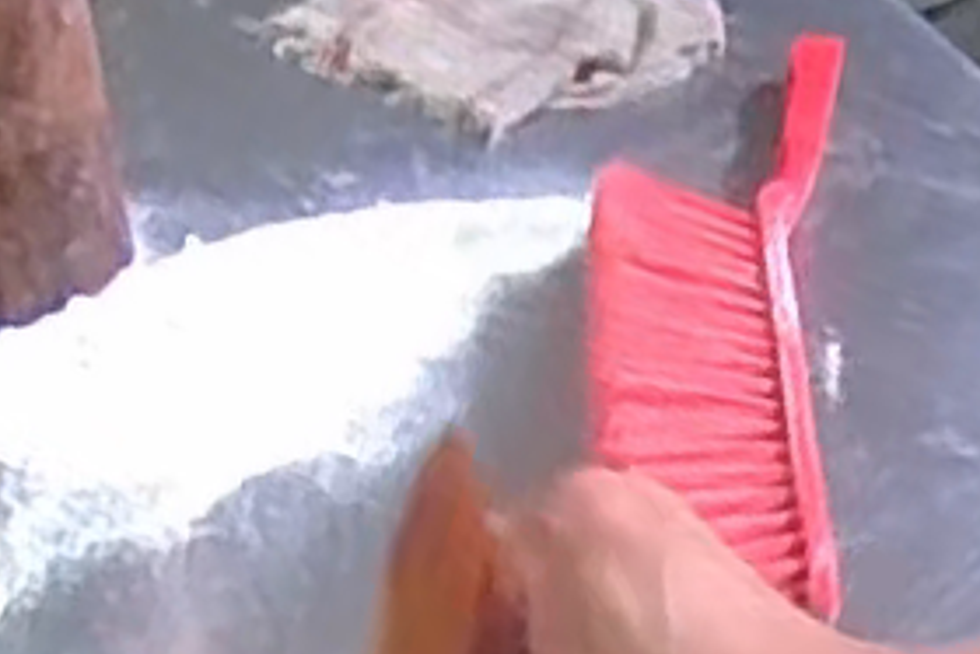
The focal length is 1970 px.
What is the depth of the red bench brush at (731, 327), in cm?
76.6
